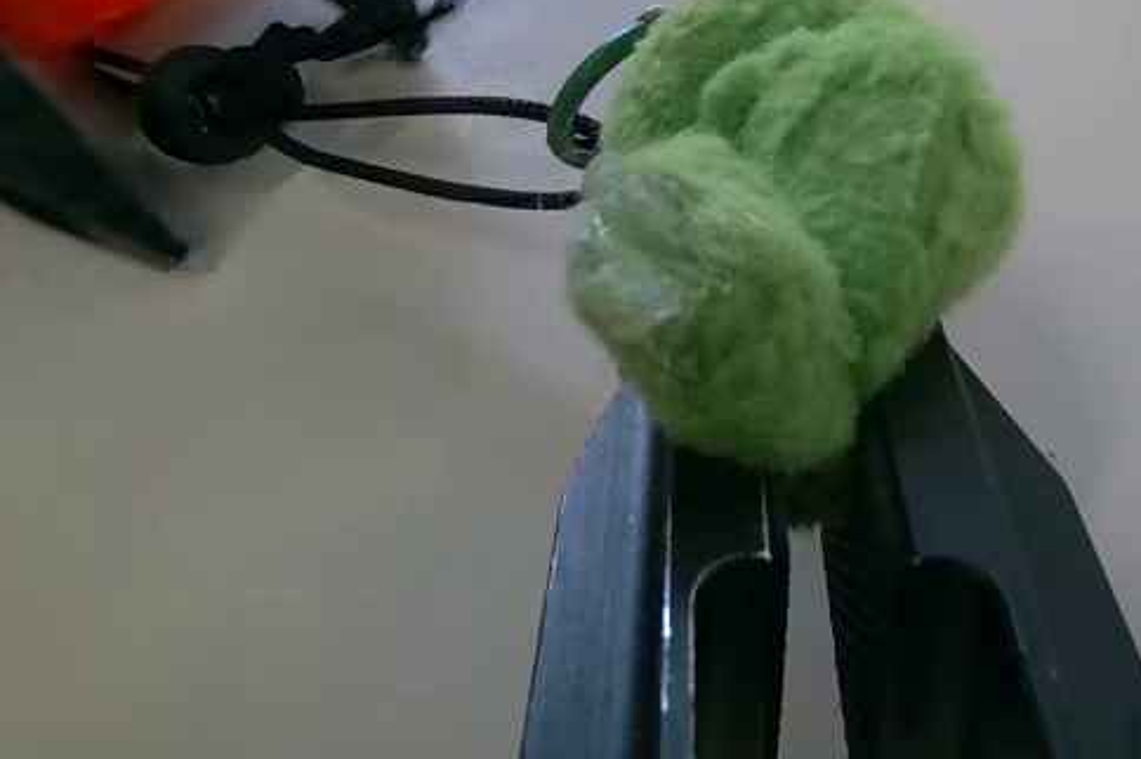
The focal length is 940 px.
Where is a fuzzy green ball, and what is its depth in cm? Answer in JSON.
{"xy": [793, 239], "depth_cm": 6.2}
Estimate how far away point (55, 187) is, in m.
0.123
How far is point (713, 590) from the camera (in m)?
0.062
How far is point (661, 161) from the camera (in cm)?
6.5
